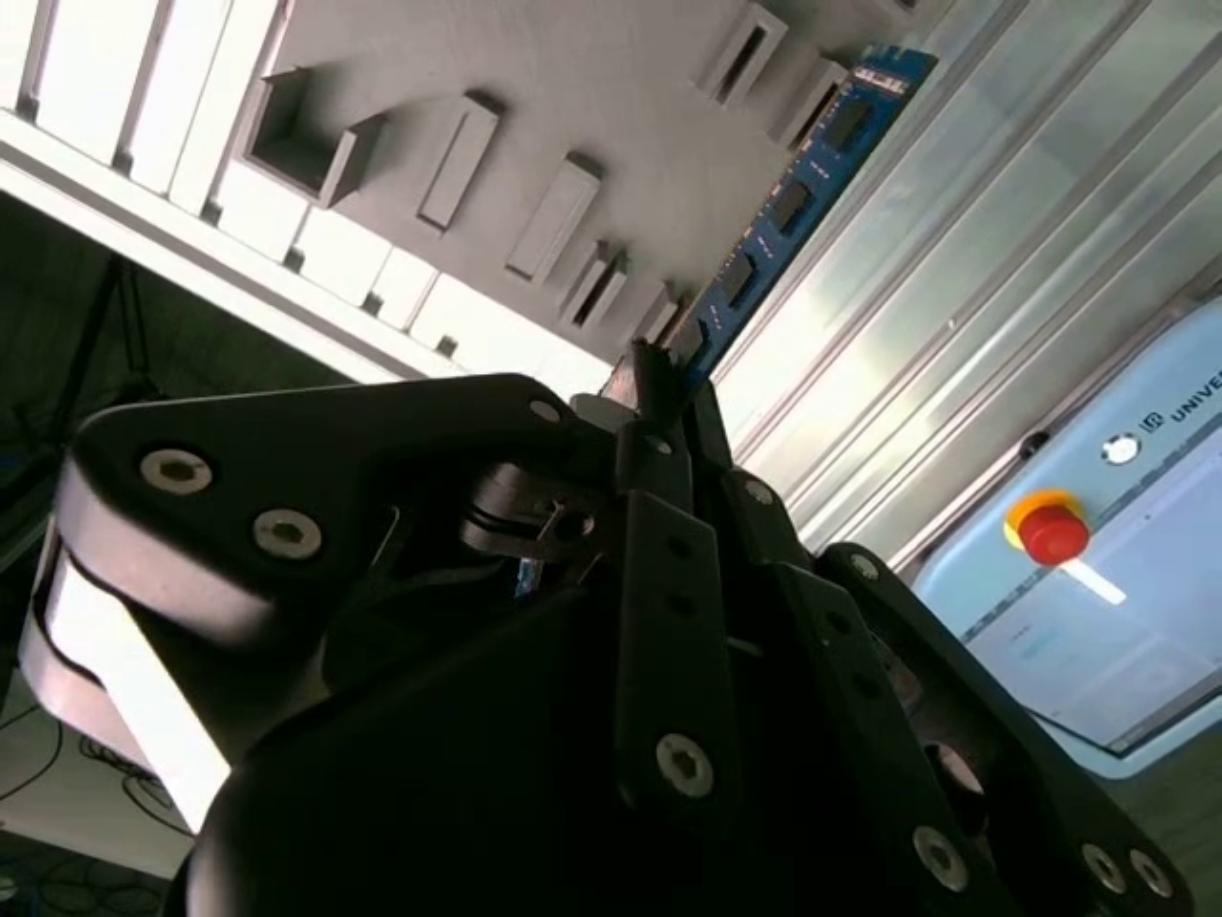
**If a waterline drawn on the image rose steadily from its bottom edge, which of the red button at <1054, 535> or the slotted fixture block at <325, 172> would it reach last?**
The slotted fixture block.

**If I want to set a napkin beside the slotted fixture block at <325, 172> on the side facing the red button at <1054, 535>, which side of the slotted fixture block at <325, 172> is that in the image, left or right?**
Right.

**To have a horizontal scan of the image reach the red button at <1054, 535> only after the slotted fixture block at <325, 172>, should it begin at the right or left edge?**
Left.

